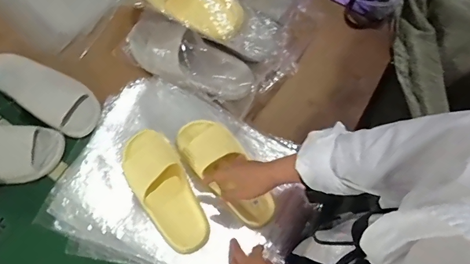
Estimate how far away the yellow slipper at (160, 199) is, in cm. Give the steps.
Edge pixels: (135, 134), (194, 252)
Physical size across the view: about 25.1 cm
Size in the image = sqrt((194 - 135)^2 + (252 - 134)^2) = 132 px
Focal length: about 360 px
Distance from the camera = focal length * physical size / size in the image = 360 * 25.1 / 132 = 68.5 cm
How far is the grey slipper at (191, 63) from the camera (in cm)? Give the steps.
Edge pixels: (130, 31), (251, 91)
Physical size across the view: about 28.6 cm
Size in the image = sqrt((251 - 130)^2 + (91 - 31)^2) = 135 px
Distance from the camera = focal length * physical size / size in the image = 360 * 28.6 / 135 = 76.3 cm
